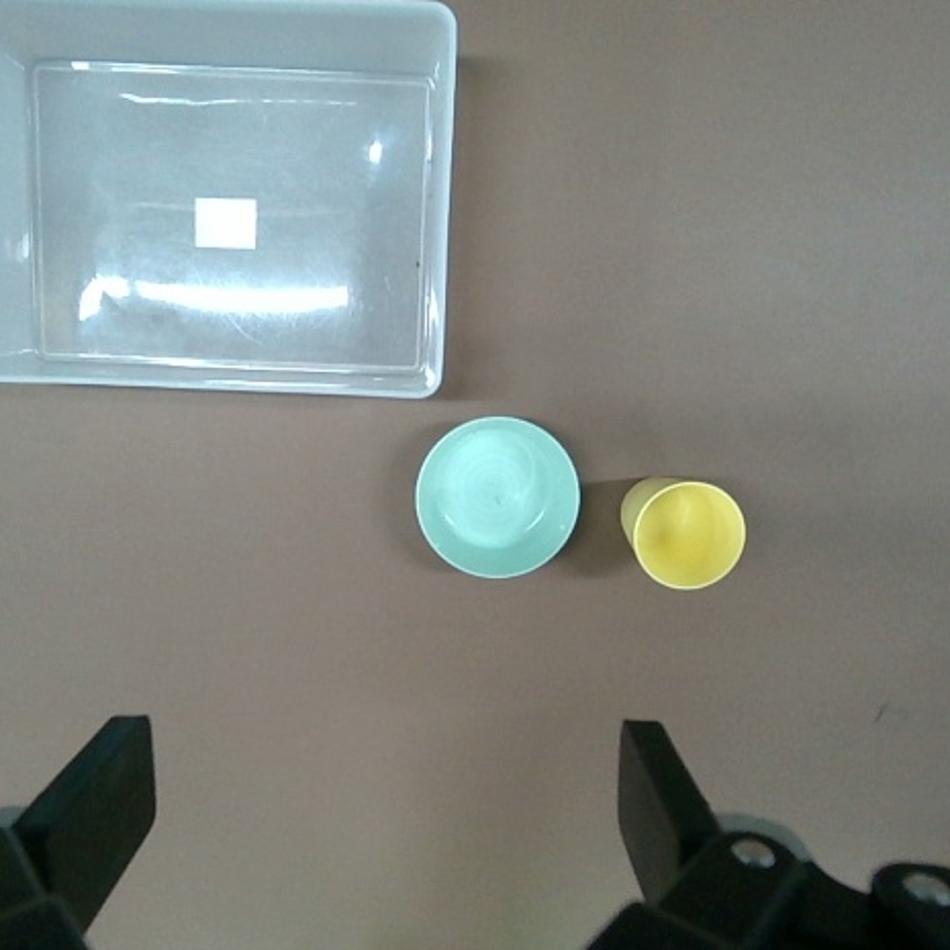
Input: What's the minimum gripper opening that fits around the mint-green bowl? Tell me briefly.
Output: The mint-green bowl: about 12.2 centimeters.
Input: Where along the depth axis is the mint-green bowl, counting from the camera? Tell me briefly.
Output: Looks like 61.5 centimeters.
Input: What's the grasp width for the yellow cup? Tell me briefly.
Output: Approximately 7.9 centimeters.
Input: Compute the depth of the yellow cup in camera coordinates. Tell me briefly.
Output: Somewhere near 56.5 centimeters.
